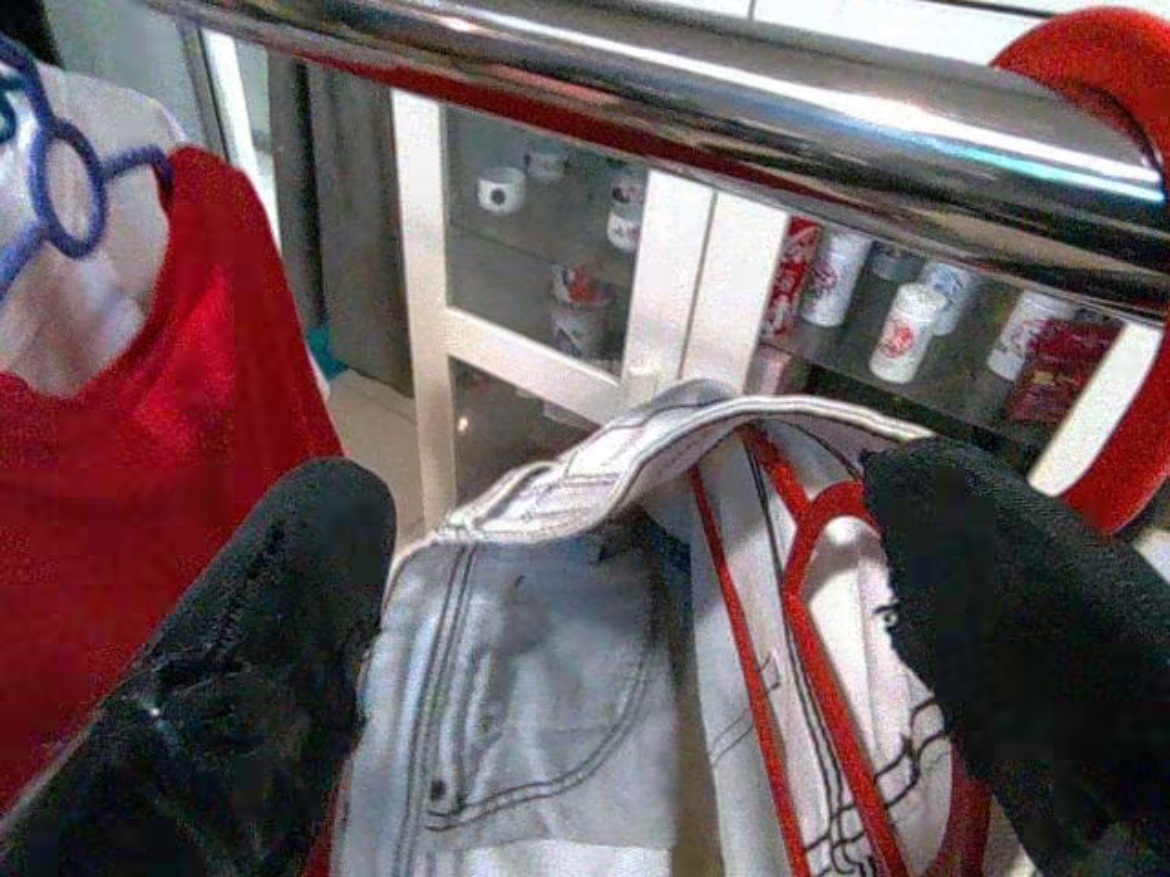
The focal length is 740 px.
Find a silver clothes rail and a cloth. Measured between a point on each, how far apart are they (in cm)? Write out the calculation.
Silver clothes rail: pixel (960, 163), depth ≈ 8.5 cm
Cloth: pixel (1033, 620), depth ≈ 7.1 cm
Gap in the image plane ≈ 5.0 cm
Depth gap = 8.5 - 7.1 = 1.4 cm
Distance = sqrt(gap in the image plane^2 + depth gap^2) = sqrt(5.0^2 + 1.4^2) = 5.2 cm
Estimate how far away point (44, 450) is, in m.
0.23
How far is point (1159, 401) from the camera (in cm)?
9.0
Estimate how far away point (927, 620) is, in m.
0.09
